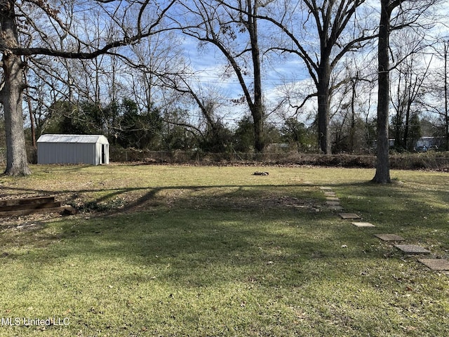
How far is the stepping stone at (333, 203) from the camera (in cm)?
764.1
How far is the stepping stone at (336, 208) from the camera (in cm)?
704.7
